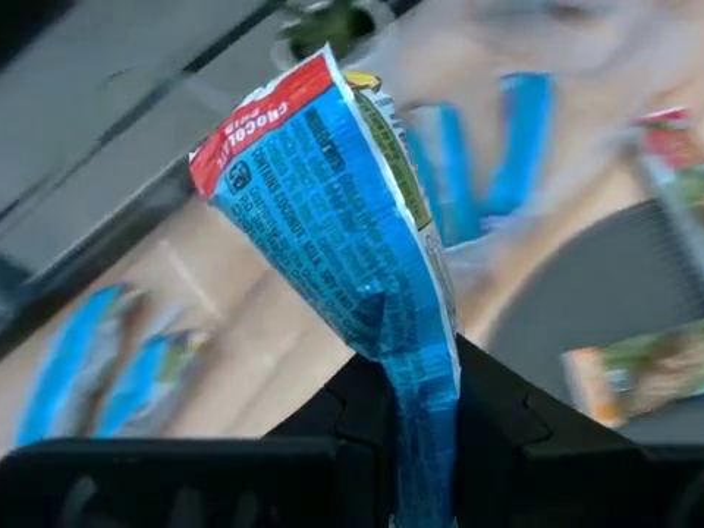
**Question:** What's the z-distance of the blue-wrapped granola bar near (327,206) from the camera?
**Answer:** 79 mm

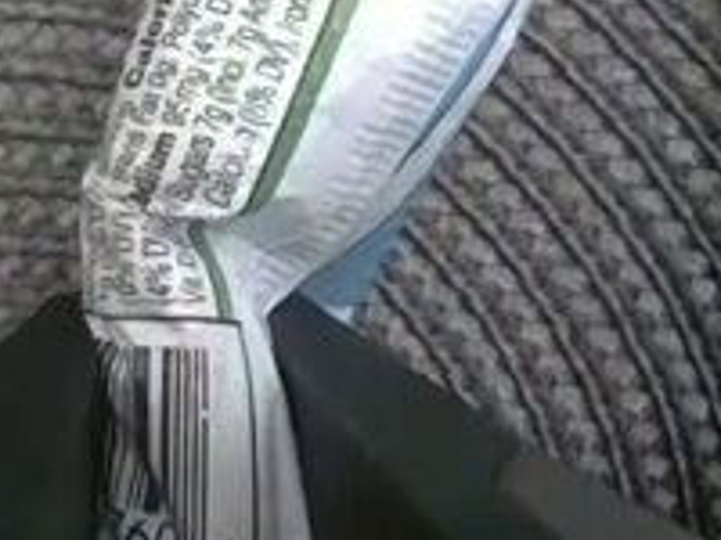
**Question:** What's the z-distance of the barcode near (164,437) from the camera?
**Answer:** 93 mm

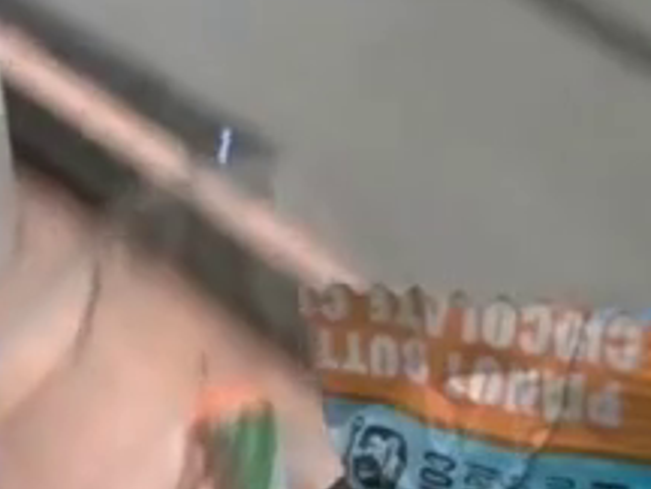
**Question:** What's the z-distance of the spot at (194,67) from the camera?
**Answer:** 1613 mm

